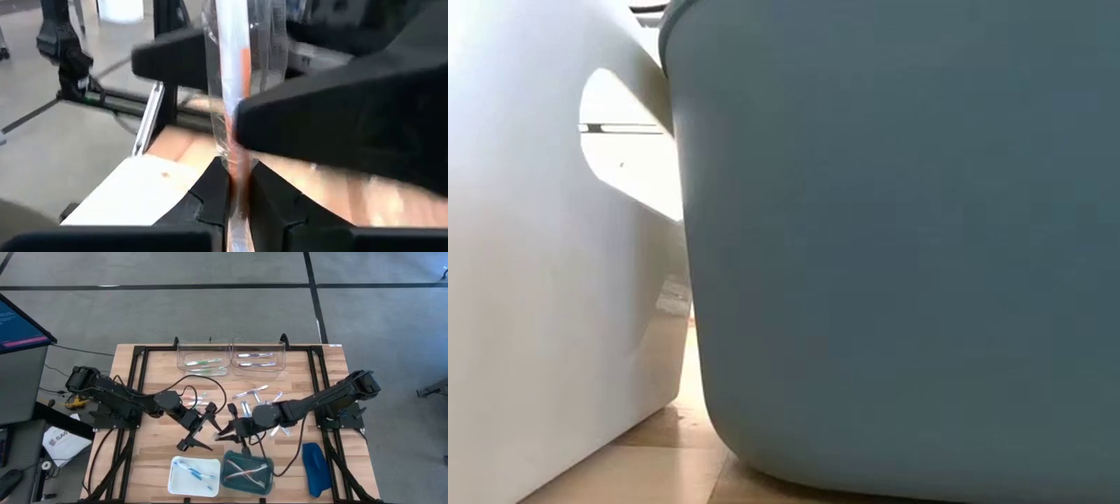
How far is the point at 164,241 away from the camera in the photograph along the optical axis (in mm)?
34

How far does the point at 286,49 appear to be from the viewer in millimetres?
142

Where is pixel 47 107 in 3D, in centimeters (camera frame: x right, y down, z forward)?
(-134.5, -14.1, 204.9)

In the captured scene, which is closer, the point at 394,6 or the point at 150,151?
the point at 394,6

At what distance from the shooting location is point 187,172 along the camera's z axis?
1.251 feet

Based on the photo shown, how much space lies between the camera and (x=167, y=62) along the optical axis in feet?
0.376

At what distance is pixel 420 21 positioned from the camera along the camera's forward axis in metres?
0.088

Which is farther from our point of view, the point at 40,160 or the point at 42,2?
the point at 40,160

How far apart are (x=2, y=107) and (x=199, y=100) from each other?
2.032m

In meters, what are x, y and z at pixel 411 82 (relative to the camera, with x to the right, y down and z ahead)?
(0.051, -0.012, 0.077)

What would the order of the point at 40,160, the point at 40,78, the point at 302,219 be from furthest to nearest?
the point at 40,78
the point at 40,160
the point at 302,219

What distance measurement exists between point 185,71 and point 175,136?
46.1 cm

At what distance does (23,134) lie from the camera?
5.768 feet

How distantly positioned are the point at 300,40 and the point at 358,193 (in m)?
0.420

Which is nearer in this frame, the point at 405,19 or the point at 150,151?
the point at 405,19

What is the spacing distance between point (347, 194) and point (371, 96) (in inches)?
18.03

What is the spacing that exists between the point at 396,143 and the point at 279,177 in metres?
0.038

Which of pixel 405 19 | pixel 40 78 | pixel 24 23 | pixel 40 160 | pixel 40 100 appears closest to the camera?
pixel 405 19

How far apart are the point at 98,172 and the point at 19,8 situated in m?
3.013

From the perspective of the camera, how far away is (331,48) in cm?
13.7

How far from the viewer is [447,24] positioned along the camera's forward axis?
0.272 ft

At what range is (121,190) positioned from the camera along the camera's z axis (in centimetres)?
35.7

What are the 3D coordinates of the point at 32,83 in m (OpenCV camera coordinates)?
(-1.671, -0.370, 2.327)
